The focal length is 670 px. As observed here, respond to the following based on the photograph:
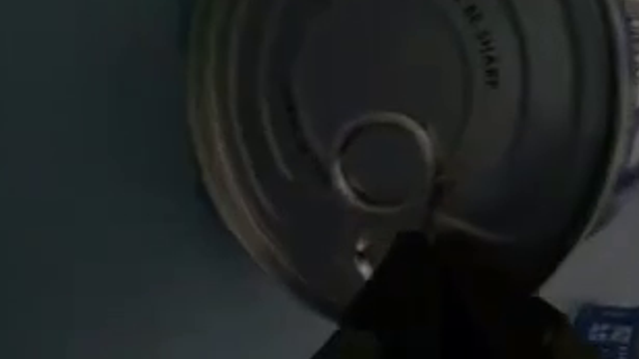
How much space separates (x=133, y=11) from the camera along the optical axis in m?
0.135

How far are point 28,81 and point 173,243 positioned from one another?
0.140 feet

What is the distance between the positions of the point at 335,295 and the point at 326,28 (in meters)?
0.047

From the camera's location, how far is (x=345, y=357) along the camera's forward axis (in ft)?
0.215

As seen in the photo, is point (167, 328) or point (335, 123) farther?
point (167, 328)

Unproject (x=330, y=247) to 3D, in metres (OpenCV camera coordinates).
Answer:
(0.002, 0.012, 0.118)

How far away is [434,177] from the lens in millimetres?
106

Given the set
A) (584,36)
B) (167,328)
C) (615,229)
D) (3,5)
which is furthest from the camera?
(615,229)

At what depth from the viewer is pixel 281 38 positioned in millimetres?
117

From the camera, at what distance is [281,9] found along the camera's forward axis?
0.383 ft

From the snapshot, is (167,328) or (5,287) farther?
(167,328)

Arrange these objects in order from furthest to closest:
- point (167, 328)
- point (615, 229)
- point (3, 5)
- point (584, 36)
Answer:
point (615, 229) > point (167, 328) > point (3, 5) > point (584, 36)

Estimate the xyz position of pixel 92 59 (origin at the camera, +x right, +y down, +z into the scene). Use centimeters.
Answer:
(-4.2, -2.3, 12.8)

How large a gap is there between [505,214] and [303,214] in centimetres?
3.5

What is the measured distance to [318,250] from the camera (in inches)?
4.72

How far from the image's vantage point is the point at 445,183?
0.106m

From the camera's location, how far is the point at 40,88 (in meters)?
0.121

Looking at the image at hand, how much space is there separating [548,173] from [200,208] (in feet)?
0.252

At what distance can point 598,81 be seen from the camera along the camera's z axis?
0.314 ft

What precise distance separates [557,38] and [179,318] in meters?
0.094

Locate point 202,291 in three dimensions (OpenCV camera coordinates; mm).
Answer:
(-25, 24, 148)
